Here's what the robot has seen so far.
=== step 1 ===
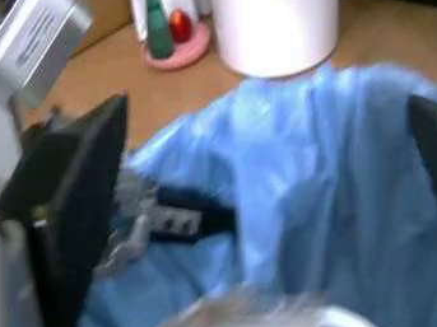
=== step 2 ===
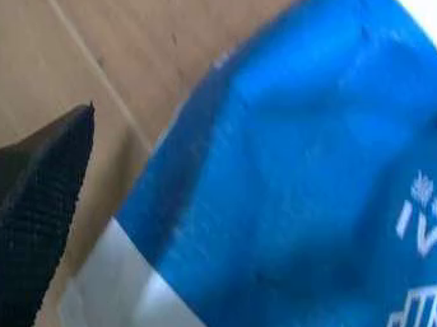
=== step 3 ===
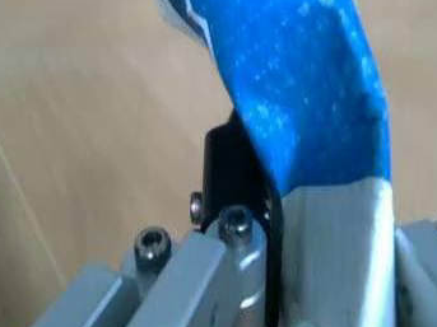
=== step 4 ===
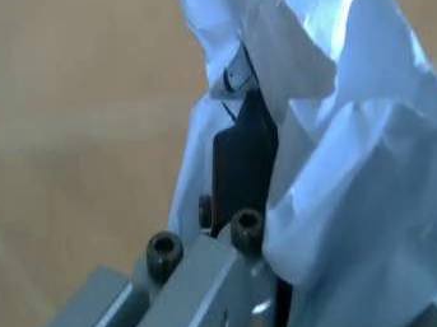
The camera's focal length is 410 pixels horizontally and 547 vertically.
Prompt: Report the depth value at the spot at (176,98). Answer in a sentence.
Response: From where the picture was taken, the spot at (176,98) is about 11.9 inches away.

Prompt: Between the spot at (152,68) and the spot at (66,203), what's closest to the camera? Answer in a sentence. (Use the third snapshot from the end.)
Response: For the spot at (152,68) versus the spot at (66,203), closer to the camera is the spot at (66,203).

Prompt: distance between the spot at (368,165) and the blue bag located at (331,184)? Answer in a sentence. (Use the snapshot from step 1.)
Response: The distance from the spot at (368,165) to the blue bag located at (331,184) is 0.8 inches.

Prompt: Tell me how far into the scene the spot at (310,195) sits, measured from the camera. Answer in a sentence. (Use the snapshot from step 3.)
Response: From the lens, the spot at (310,195) is about 3.9 inches away.

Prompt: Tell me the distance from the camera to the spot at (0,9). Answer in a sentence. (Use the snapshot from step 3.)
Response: The spot at (0,9) is at a depth of 20.0 inches.

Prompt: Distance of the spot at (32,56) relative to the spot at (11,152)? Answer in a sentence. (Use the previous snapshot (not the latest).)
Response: A straight line from the spot at (11,152) to the spot at (32,56) would be 3.8 inches long.

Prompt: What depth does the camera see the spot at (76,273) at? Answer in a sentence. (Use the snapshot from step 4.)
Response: The distance between the camera and the spot at (76,273) comes out to 10.2 inches.

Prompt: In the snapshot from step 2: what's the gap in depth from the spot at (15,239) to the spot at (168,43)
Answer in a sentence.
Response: The difference in camera distance, the spot at (168,43) minus the spot at (15,239), is 4.3 inches.

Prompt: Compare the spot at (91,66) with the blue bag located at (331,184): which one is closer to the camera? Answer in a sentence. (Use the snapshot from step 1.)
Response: For the spot at (91,66) versus the blue bag located at (331,184), closer to the camera is the blue bag located at (331,184).

